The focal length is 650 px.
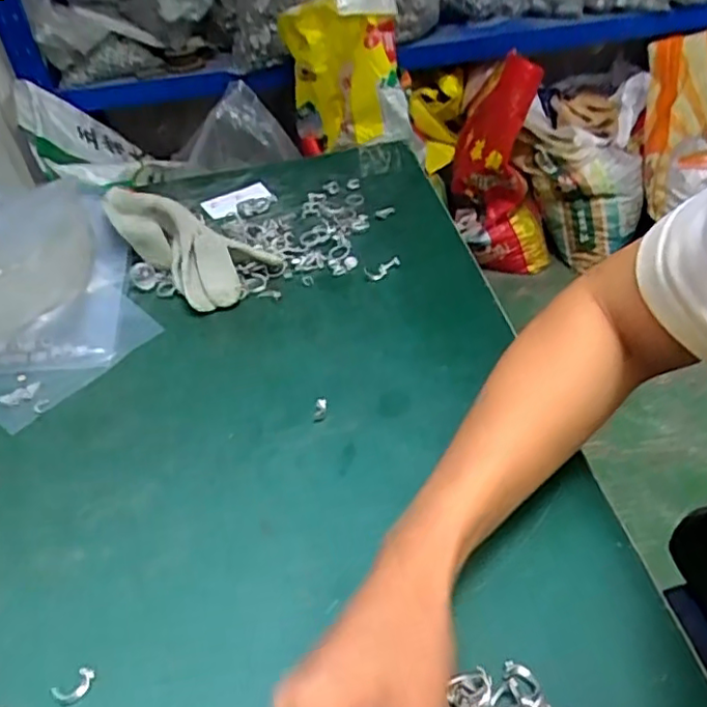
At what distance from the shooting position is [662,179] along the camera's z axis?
166.3 cm

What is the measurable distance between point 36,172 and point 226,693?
154.7 centimetres

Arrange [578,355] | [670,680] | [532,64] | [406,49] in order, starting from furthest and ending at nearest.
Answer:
[406,49], [532,64], [578,355], [670,680]

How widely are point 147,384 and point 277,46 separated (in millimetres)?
1378

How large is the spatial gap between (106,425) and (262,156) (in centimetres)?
135.8

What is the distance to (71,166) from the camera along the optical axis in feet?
4.86

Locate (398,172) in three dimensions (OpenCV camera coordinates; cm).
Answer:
(5.3, -21.1, 76.3)

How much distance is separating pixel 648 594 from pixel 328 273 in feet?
1.26

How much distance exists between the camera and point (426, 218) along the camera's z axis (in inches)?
26.27

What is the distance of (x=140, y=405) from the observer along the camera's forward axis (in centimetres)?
51.5

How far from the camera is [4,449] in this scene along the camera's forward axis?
0.49 m

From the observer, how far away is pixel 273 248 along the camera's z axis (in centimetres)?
66.4

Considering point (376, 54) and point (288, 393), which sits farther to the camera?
point (376, 54)

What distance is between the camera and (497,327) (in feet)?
1.69

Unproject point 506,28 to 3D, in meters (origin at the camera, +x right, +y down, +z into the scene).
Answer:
(0.413, -0.878, 1.768)

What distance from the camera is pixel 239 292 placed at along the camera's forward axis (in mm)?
603

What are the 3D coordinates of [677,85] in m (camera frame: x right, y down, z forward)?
(0.821, -0.679, 1.659)

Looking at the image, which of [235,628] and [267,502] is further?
[267,502]

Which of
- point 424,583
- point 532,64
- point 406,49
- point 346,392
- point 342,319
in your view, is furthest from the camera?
point 406,49

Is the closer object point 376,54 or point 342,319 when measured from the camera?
point 342,319

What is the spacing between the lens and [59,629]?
0.37 metres

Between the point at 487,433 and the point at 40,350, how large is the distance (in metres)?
0.40

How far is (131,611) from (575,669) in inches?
9.69
